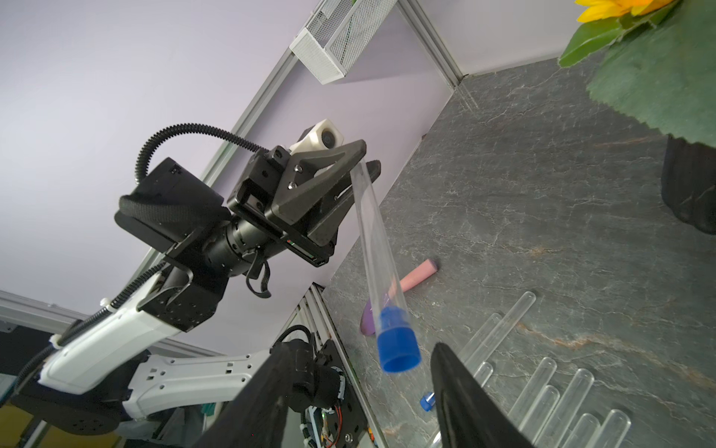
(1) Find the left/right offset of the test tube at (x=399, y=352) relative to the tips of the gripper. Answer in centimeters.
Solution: right: 1.3
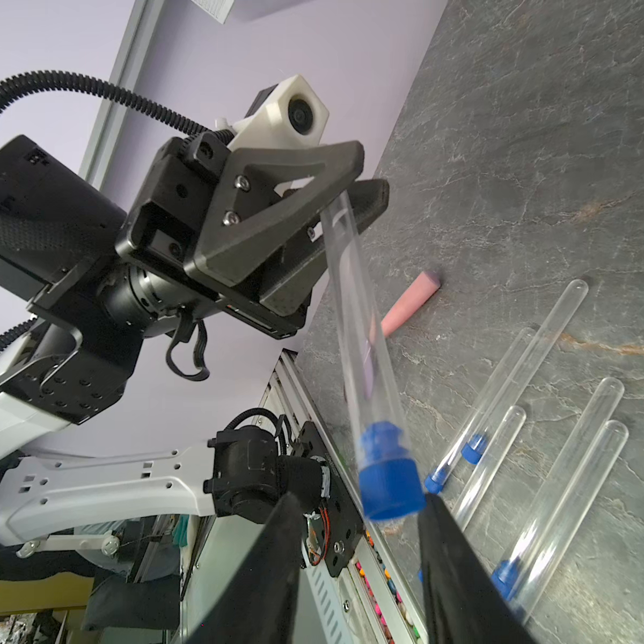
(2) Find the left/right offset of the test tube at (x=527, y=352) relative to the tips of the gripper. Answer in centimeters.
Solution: right: 13.7
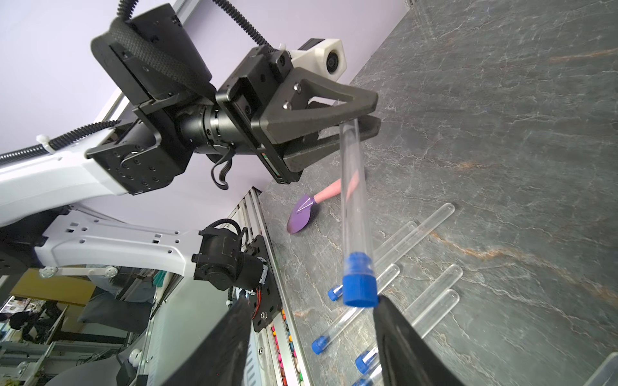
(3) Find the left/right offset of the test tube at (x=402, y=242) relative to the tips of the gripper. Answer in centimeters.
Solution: right: 12.4
